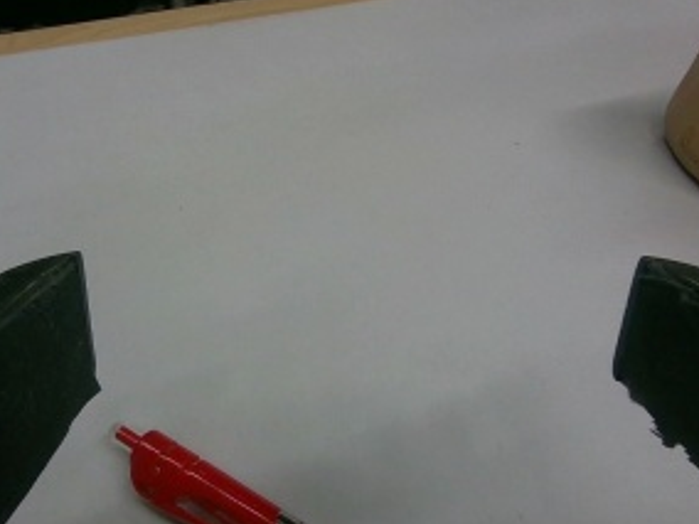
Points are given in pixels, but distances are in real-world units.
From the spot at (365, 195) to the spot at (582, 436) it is 13cm.
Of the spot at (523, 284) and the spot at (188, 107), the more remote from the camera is the spot at (188, 107).
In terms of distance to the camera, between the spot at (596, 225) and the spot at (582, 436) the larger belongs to the spot at (596, 225).
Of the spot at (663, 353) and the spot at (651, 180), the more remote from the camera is the spot at (651, 180).
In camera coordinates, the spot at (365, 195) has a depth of 24cm.
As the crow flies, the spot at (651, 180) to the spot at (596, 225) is 5cm.
